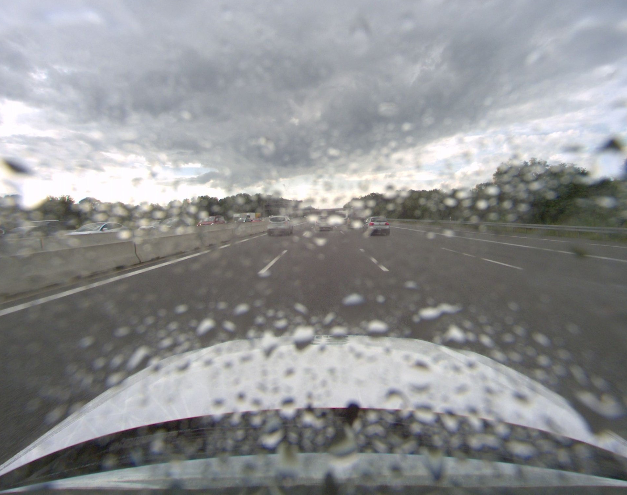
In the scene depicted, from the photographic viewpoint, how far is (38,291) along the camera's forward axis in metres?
7.39

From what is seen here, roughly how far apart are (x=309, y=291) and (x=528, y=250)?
11.1 metres

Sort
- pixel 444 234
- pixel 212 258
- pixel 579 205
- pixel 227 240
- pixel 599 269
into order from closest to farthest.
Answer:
1. pixel 599 269
2. pixel 212 258
3. pixel 227 240
4. pixel 444 234
5. pixel 579 205

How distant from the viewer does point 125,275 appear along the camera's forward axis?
8.85m

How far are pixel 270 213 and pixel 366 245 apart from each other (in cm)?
1036

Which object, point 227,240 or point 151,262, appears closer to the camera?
point 151,262

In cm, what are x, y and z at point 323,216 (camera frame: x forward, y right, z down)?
(3224, 104, -318)

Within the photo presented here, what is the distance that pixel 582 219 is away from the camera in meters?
31.9

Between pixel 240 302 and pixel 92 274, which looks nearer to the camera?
pixel 240 302

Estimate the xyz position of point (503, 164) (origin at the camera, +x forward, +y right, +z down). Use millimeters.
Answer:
(41984, 25855, -11213)

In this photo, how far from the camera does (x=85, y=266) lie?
8.92m

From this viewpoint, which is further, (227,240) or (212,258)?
(227,240)

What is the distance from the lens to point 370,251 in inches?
551

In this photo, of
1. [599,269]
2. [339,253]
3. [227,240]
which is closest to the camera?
[599,269]

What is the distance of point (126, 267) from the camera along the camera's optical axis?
413 inches

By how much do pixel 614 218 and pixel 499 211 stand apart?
22992mm

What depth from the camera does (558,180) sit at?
38556 mm

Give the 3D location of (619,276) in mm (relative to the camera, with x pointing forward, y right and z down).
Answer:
(7412, 7135, 660)

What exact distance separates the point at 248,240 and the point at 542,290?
17.5 meters

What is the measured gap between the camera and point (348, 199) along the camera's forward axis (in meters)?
66.0

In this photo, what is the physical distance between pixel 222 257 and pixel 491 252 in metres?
10.6

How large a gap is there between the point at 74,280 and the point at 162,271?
2040 mm

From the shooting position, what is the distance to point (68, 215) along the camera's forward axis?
70.8 m
